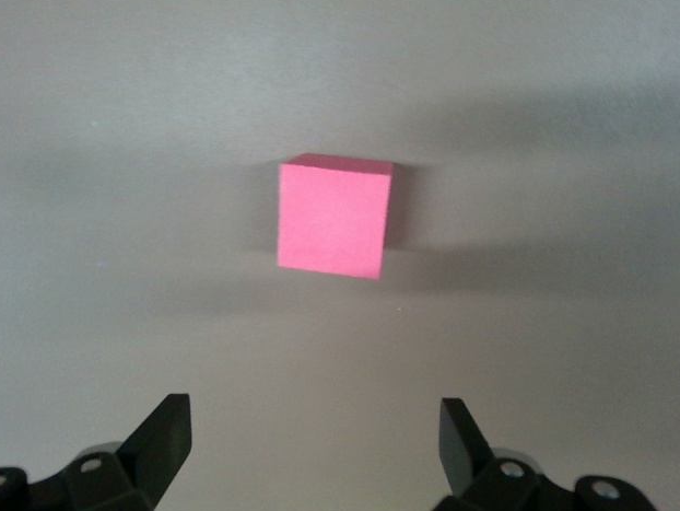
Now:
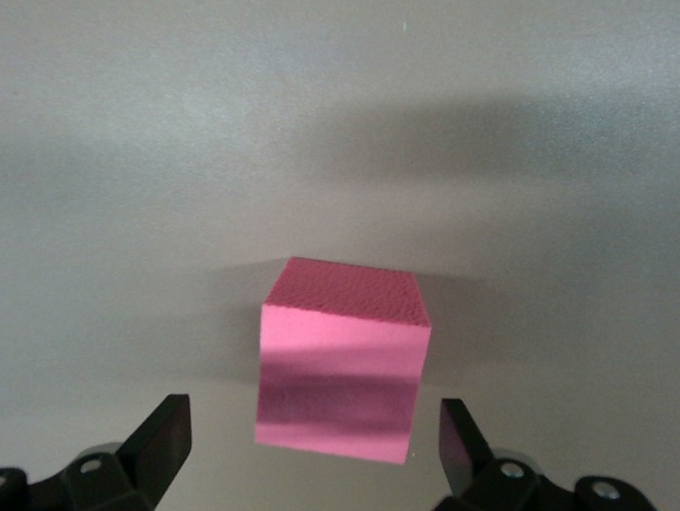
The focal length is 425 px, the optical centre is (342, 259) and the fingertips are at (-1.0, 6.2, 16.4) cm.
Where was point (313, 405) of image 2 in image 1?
[314, 236]
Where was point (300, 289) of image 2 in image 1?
[307, 161]
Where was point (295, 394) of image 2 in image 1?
[302, 228]
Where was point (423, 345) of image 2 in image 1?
[386, 187]
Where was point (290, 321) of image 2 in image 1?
[299, 175]
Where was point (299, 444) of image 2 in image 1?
[305, 267]
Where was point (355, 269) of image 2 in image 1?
[350, 158]
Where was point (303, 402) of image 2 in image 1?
[307, 234]
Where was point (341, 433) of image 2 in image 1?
[333, 256]
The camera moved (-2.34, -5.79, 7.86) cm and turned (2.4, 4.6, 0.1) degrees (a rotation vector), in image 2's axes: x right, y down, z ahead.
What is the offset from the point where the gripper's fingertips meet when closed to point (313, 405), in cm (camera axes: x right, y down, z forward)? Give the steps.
Match in image 1: (314, 236)
Lens distortion: small
Without the rotation = (314, 236) rotated by (-2.4, -4.6, -0.1) degrees = (280, 254)
Parallax in y = 254 − 405 = -151 px
Pixels from centre = 254 − 259 = -5 px
Depth = (focal length × move down − pixels from centre × move ahead) ÷ parallax = (425 × (-5.79) − (-5) × 7.86) ÷ (-151) = (-2460.75 − (-39.3)) ÷ (-151) = -2421.45 ÷ (-151) = 16.0 cm
Right of the camera = (x − centre x) × depth ÷ focal length = (313 − 342) × 16.0 ÷ 425 = -1.1 cm
Down from the camera = (y − centre y) × depth ÷ focal length = (405 − 259) × 16.0 ÷ 425 = 5.5 cm
Offset = (right, down, depth) − fingertips = (-1.1, 5.5, 16.0) − (-1.0, 6.2, 16.4) = (-0.1, -0.7, -0.4) cm
Between the fingers? yes
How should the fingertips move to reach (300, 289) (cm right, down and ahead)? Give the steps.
Match in image 1: (307, 161)
Lens distortion: small
Without the rotation = (307, 161) rotated by (-2.4, -4.6, -0.1) degrees = (273, 179)
Parallax in y = 179 − 289 = -110 px
Pixels from centre = 179 − 259 = -80 px
Depth = (focal length × move down − pixels from centre × move ahead) ÷ parallax = (425 × (-5.79) − (-80) × 7.86) ÷ (-110) = (-2460.75 − (-628.8)) ÷ (-110) = -1831.95 ÷ (-110) = 16.7 cm
Right of the camera = (x − centre x) × depth ÷ focal length = (300 − 342) × 16.7 ÷ 425 = -1.7 cm
Down from the camera = (y − centre y) × depth ÷ focal length = (289 − 259) × 16.7 ÷ 425 = 1.2 cm
Offset = (right, down, depth) − fingertips = (-1.7, 1.2, 16.7) − (-1.0, 6.2, 16.4) = (-0.7, -5.0, 0.3) cm
Between the fingers? no
